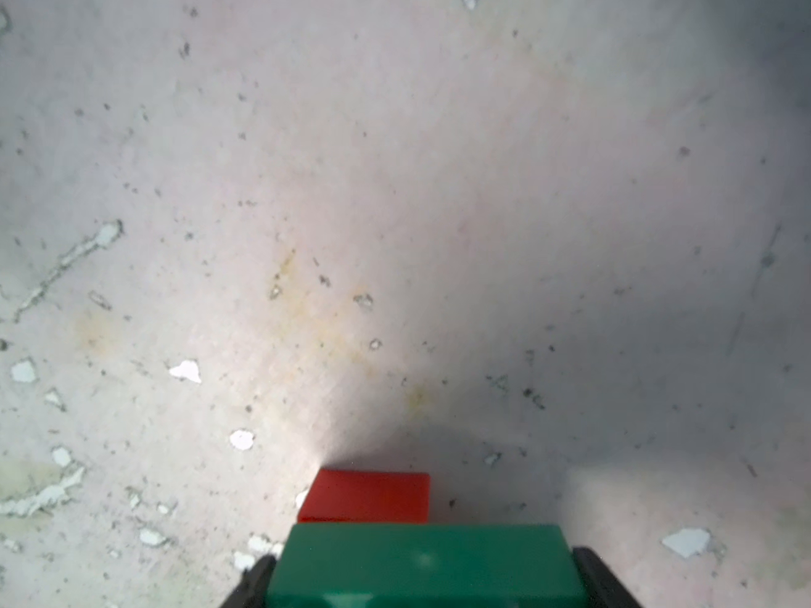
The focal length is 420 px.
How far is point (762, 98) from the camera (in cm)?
8.1
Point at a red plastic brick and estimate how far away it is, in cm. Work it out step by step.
Position in the image: (367, 496)
Endpoints: (306, 495), (429, 496)
Size in pixels = √((429 − 306)² + (496 − 495)²) = 123 px
Real size ≈ 3.0 cm
Distance from the camera = focal length × real size ÷ size in pixels = 420 × 3.0 ÷ 123 = 10.2 cm
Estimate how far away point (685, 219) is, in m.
0.087
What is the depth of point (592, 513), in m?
0.108
